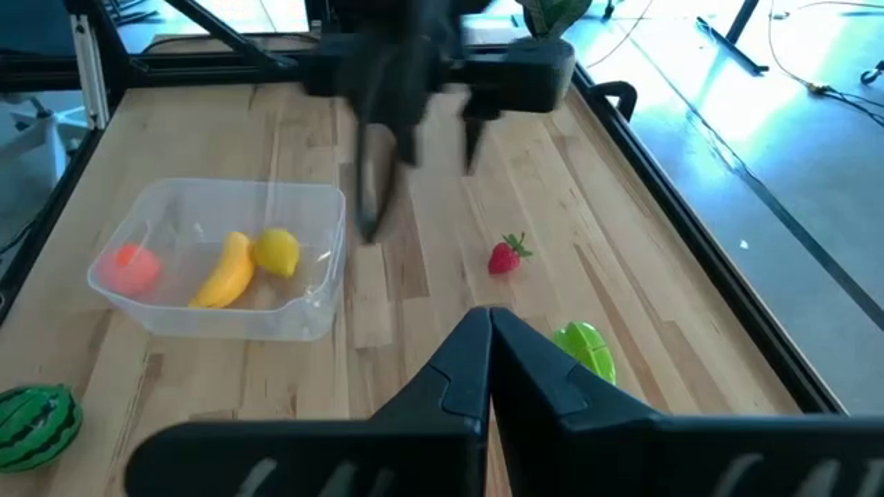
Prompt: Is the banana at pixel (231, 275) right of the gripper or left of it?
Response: Left.

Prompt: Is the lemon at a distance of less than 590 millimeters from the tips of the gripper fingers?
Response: Yes.

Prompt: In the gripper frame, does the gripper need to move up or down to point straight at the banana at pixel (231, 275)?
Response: Down.

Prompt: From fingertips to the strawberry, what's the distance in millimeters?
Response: 379 millimeters.

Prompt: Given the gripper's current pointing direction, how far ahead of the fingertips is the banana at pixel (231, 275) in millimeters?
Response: 303 millimeters.

